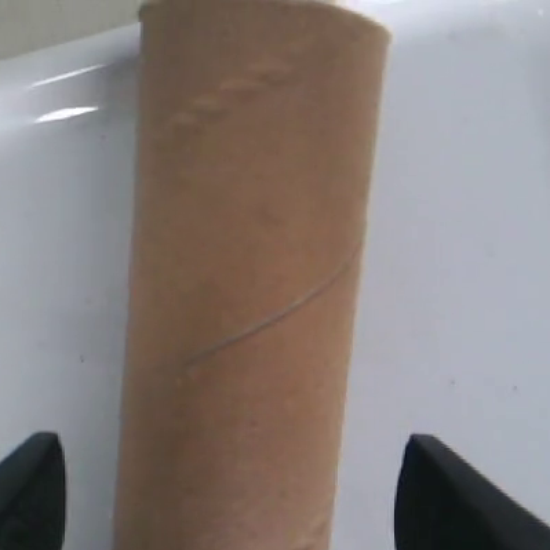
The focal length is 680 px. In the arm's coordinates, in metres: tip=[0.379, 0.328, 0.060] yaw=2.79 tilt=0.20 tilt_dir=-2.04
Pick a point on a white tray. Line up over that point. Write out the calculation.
White tray: at (491, 276)
Where the gripper would land: (228, 387)
Error right in the picture ≈ 0.066 m
Error up in the picture ≈ 0.031 m
Picture right, in the arm's axes = (cos(yaw), sin(yaw)) = (cos(2.79), sin(2.79)) = (-0.939, 0.344)
Picture up, in the arm's axes = (-sin(yaw), cos(yaw)) = (-0.344, -0.939)
Move = error right × picture right + error up × picture up = 0.066 × (-0.939, 0.344) + 0.031 × (-0.344, -0.939) = (-0.073, -0.006) m
Goal = tip + move = (0.379, 0.328) + (-0.073, -0.006) = (0.306, 0.322) m
Length of the move = √((-0.073)² + (-0.006)²) = 0.073 m
Already lined up (within 0.02 m)? 0.073 ≥ 0.02, so no
